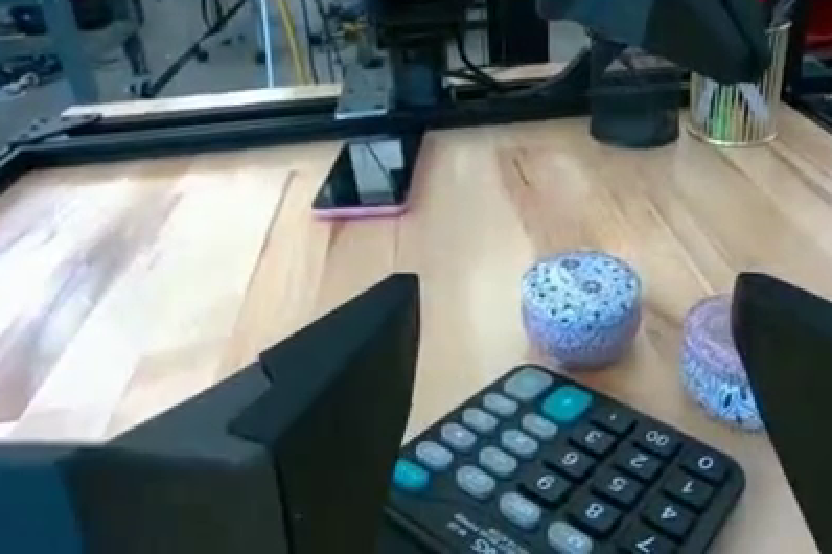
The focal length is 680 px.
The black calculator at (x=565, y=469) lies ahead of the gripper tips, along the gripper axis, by 11.8 cm.
